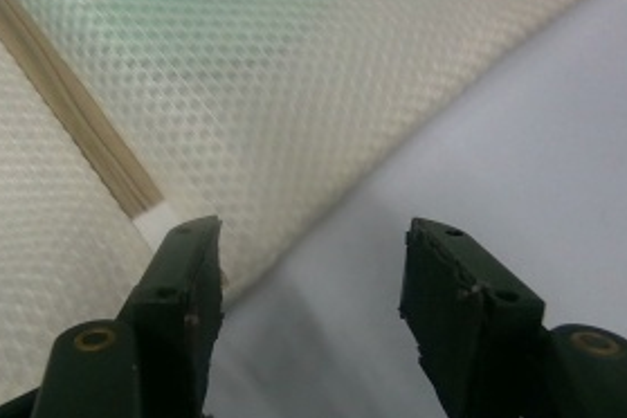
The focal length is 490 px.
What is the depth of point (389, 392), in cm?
13.2
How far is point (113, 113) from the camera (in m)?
0.142
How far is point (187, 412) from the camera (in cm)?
7.7
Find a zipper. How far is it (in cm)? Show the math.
Position in the image: (59, 102)
Edge pixels: (41, 94), (72, 72)
Size in the image = √((72 - 41)² + (94 - 72)²) = 38 px
Actual size ≈ 1.2 cm
Distance = focal length · actual size / size in the image = 490 · 1.2 / 38 = 15.5 cm
